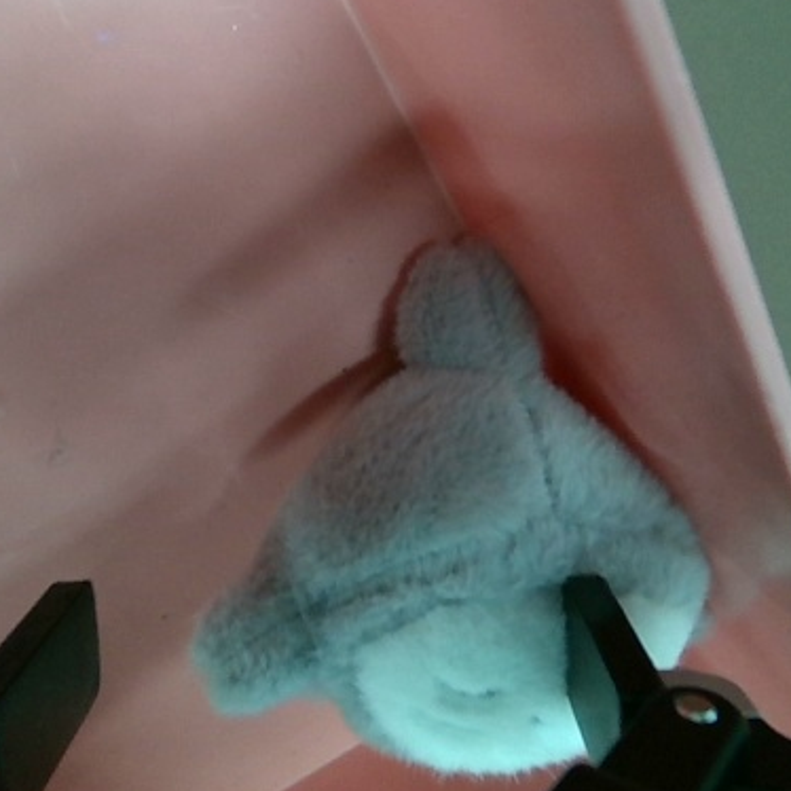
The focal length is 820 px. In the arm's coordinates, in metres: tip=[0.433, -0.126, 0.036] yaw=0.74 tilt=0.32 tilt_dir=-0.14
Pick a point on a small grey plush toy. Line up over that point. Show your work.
Small grey plush toy: at (394, 599)
Where the gripper would land: (329, 595)
Error right in the image ≈ 0.008 m
Error up in the image ≈ 0.017 m
Image right, in the arm's axes = (cos(yaw), sin(yaw)) = (cos(0.74), sin(0.74)) = (0.738, 0.674)
Image up, in the arm's axes = (-sin(yaw), cos(yaw)) = (-0.674, 0.738)
Move = error right × image right + error up × image up = 0.008 × (0.738, 0.674) + 0.017 × (-0.674, 0.738) = (-0.006, 0.018) m
Target = tip + move = (0.433, -0.126) + (-0.006, 0.018) = (0.427, -0.108) m
Distance to move = √((-0.006)² + 0.018²) = 0.019 m
Lined up already (within 0.02 m)? 0.019 < 0.02, so yes
